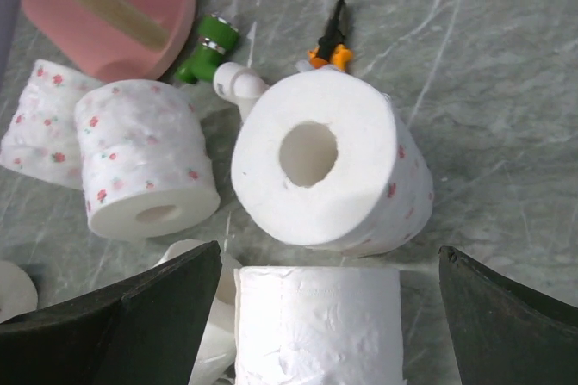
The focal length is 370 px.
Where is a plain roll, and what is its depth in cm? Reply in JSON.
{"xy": [317, 323], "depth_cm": 21.1}
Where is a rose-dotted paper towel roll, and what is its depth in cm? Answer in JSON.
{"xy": [150, 193], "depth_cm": 30.4}
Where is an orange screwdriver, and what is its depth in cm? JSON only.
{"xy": [330, 53], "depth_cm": 34.4}
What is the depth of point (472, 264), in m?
0.12
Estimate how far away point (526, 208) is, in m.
0.27
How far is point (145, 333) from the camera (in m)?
0.09
